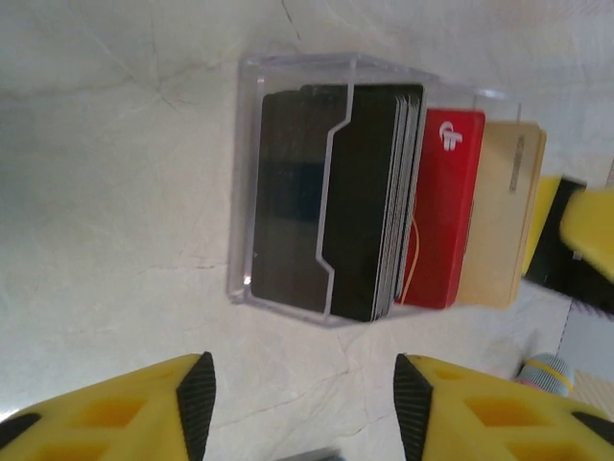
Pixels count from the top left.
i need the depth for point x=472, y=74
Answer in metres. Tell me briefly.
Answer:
The distance between the lens and point x=472, y=74 is 0.265 m.
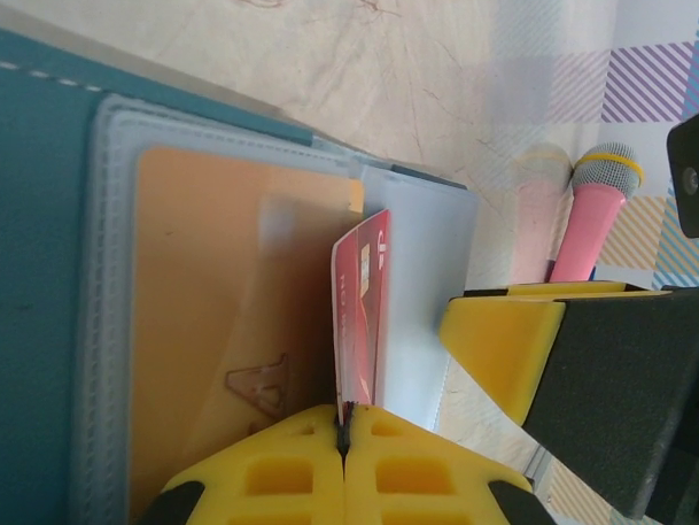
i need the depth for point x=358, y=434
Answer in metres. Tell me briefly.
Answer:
The distance between the lens and point x=358, y=434 is 0.076 m.
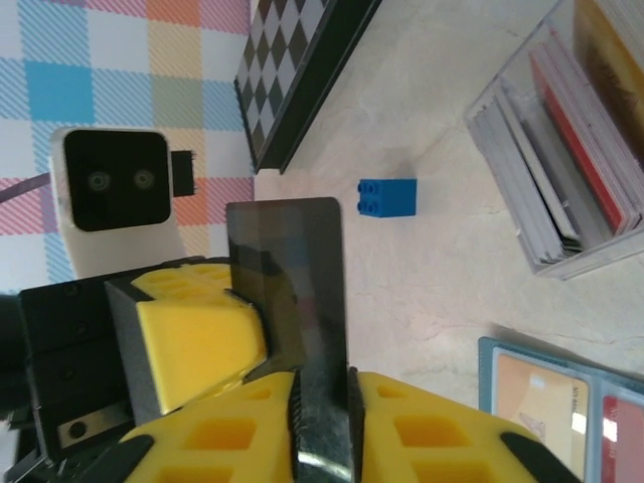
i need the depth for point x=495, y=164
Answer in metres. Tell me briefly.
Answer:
The distance between the lens and point x=495, y=164 is 0.205 m.
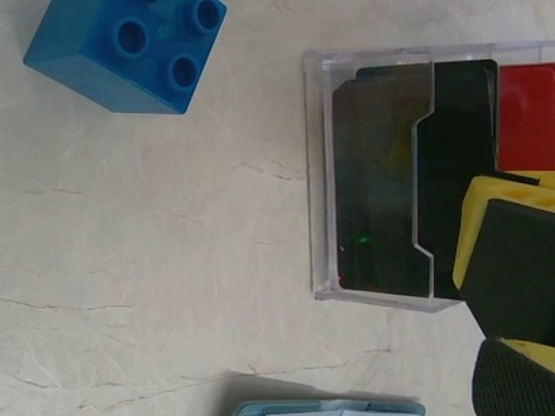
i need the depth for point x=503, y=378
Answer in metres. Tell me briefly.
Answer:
The distance between the lens and point x=503, y=378 is 0.092 m.
